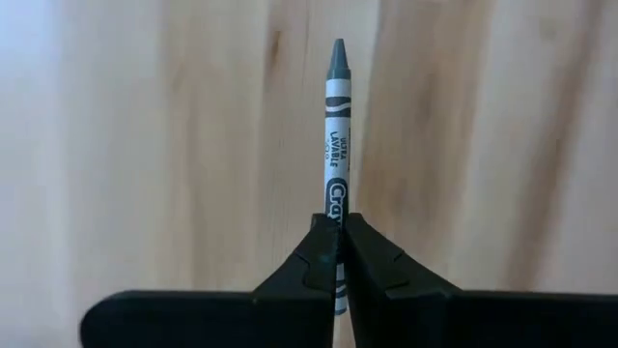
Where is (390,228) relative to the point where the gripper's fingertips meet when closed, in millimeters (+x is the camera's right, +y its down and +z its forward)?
(25, 4, 28)

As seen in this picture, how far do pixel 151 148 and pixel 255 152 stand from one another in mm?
45

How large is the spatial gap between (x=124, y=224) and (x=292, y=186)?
7.9 centimetres

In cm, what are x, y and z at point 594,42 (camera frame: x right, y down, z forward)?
(10.9, -5.2, 12.0)

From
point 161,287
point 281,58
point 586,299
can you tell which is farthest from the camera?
point 161,287

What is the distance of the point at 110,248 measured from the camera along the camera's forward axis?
0.144 metres

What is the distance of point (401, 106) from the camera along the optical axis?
127mm

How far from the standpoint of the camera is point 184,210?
13.9cm

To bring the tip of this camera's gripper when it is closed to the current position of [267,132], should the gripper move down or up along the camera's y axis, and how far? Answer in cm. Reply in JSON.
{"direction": "up", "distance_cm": 3.7}

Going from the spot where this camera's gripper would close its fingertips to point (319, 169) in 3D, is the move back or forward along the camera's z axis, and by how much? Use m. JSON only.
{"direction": "forward", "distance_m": 0.024}

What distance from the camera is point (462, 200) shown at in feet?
0.439

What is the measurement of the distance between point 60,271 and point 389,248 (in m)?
0.157

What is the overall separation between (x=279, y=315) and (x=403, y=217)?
0.111 m

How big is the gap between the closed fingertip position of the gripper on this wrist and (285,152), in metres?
0.043

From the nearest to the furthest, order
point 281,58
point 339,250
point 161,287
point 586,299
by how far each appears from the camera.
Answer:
point 586,299 → point 339,250 → point 281,58 → point 161,287

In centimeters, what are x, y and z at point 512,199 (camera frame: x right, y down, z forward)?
(8.6, 1.0, 13.3)

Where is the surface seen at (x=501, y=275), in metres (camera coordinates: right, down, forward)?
(0.086, 0.045, 0.140)

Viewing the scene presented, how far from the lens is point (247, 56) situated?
12.5 cm

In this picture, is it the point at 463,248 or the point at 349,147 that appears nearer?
the point at 349,147

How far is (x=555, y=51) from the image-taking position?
0.121 m

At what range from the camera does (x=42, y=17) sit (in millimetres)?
125

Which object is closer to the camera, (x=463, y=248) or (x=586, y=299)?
(x=586, y=299)

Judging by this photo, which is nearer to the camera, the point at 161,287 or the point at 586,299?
the point at 586,299

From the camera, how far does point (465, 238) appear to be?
0.449 ft

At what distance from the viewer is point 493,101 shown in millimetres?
125

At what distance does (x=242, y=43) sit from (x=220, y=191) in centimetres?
6.2
